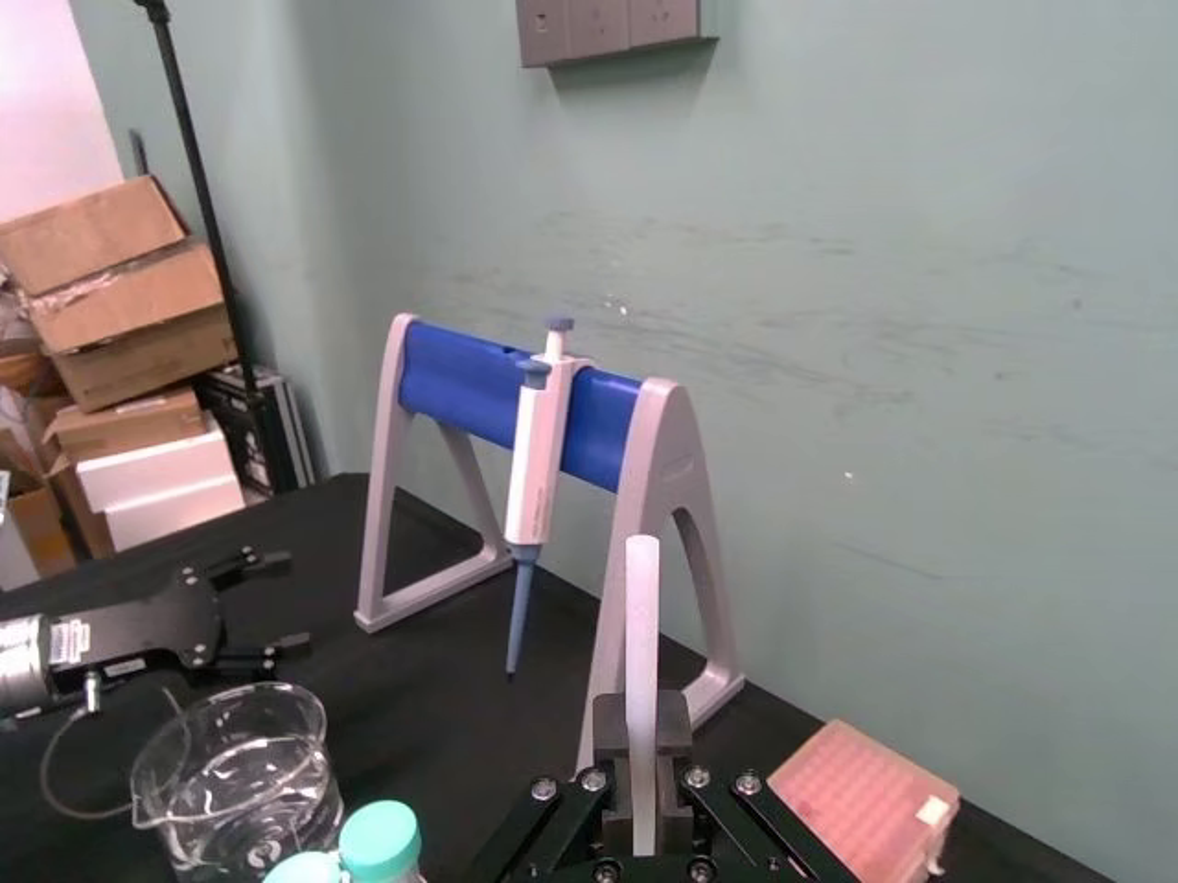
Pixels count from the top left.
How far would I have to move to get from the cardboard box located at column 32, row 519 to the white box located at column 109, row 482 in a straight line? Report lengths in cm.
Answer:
56.9 centimeters
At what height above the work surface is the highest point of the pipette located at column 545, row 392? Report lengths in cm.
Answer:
27.5 centimeters
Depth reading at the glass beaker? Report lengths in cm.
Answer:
40.0 centimeters
